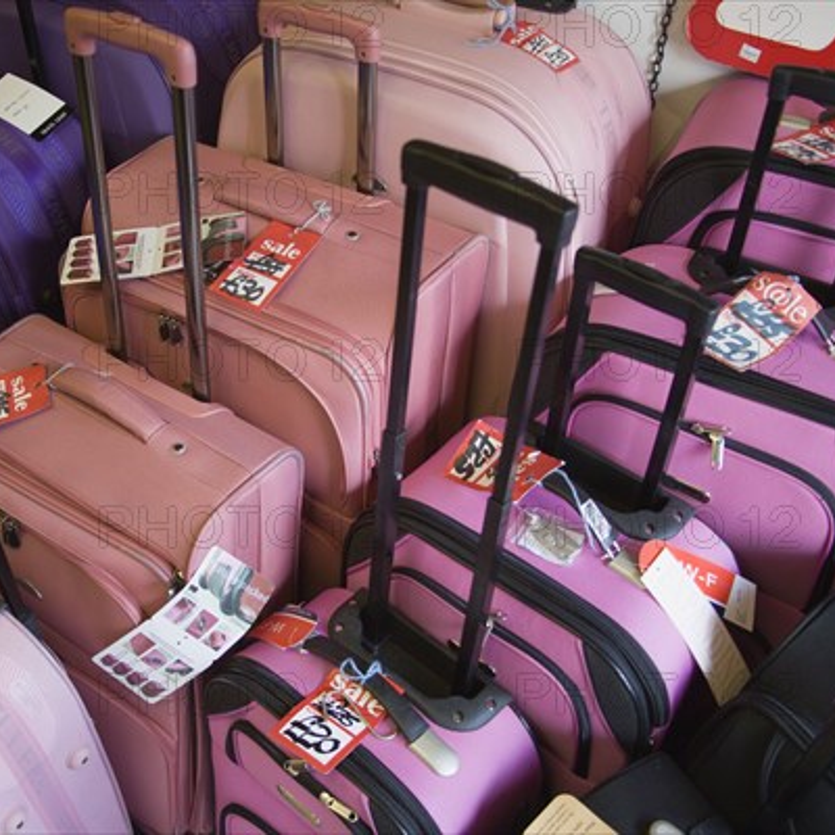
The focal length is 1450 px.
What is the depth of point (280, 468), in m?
1.659
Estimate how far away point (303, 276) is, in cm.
175.4
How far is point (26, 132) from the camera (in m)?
1.933
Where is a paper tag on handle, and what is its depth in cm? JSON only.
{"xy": [1, 401], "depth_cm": 172.1}
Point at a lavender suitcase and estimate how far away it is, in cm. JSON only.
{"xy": [560, 600], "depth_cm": 149.8}
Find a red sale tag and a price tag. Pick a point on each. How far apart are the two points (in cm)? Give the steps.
Red sale tag: at (831, 140), depth ~ 176.1 cm
Price tag: at (760, 320), depth ~ 161.7 cm
Difference across the image ~ 26.3 cm
Depth difference = 176.1 - 161.7 = 14.4 cm
Straight-line distance = sqrt(difference across the image**2 + depth difference**2) = sqrt(26.3**2 + 14.4**2) = 30.0 cm
